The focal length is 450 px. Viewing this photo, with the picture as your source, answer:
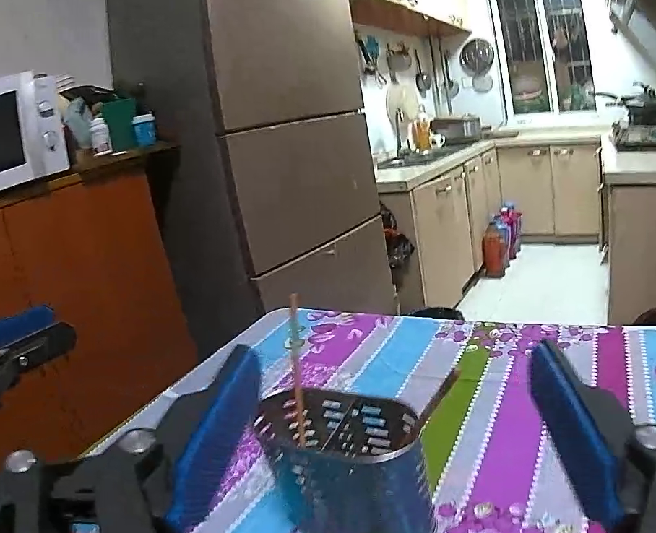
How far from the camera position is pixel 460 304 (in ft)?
7.814

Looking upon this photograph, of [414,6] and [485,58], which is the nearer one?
[414,6]

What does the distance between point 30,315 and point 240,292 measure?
854mm

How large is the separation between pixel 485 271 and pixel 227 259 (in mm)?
2013

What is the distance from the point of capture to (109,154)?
942 mm

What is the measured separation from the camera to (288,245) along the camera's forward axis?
1132 millimetres

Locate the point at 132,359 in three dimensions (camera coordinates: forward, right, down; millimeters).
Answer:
(1057, -512, 242)

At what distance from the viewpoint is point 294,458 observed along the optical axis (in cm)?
32.6

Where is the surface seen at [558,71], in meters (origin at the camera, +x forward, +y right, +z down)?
(2.888, 1.771, -1.536)

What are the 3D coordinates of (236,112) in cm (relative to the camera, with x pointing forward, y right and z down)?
(97.0, -21.9, -35.0)

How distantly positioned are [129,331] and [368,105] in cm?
202.4

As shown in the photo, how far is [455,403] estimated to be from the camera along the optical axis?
0.525 meters

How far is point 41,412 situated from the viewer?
832 millimetres

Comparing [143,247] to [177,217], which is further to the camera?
[177,217]

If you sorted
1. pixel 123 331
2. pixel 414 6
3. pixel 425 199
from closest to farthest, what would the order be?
pixel 123 331
pixel 425 199
pixel 414 6

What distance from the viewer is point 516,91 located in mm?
3123

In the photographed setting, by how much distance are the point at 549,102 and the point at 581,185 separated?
0.866m

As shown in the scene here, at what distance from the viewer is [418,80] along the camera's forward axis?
3.024 meters

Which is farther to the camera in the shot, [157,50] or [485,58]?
[485,58]

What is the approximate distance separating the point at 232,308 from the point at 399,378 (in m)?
0.670

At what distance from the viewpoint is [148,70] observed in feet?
3.629

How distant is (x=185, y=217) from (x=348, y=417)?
0.936 m

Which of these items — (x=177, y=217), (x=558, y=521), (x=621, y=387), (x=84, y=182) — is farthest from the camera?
(x=177, y=217)
